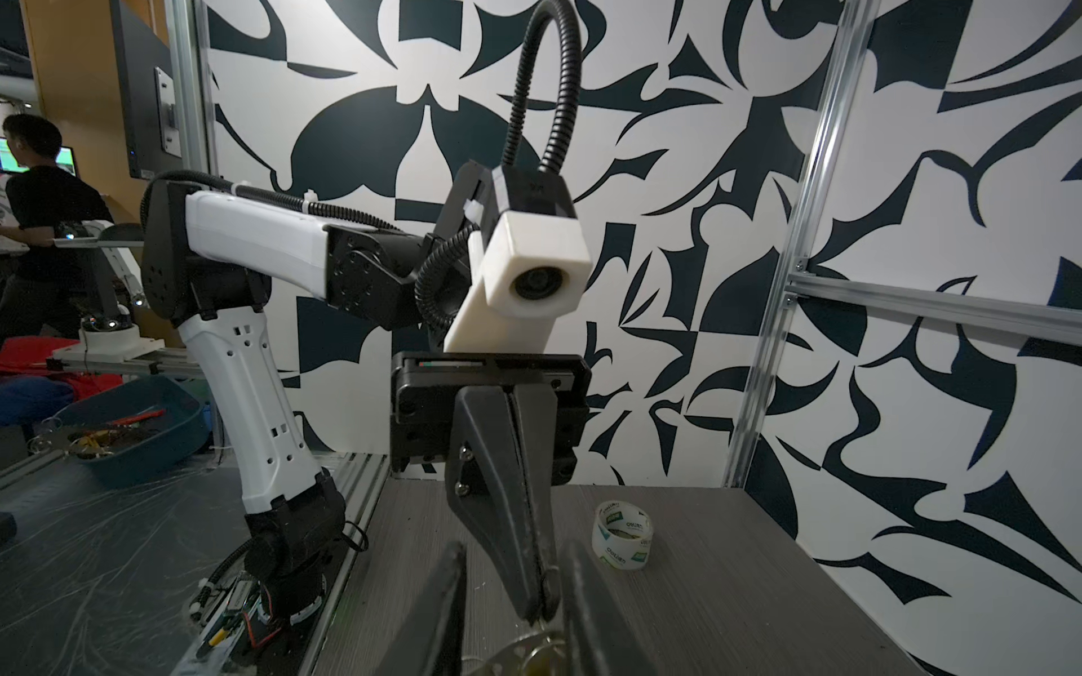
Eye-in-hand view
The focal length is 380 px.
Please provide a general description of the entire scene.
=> A black and white robotic arm with a camera mounted above its gripper extends over a grey work surface, on which a roll of clear tape stands. Behind it are panels with a bold dark and white abstract pattern, framed by metal rails. At the left, a blue-green basin, some red fabric and a person in dark clothing are visible.
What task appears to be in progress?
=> Two grippers appear to be handling a small, shiny object together.
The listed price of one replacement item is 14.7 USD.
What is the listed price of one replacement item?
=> The listed price of one replacement item is 14.7 USD.
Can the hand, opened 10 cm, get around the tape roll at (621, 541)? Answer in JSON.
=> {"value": true}
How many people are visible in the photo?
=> One person
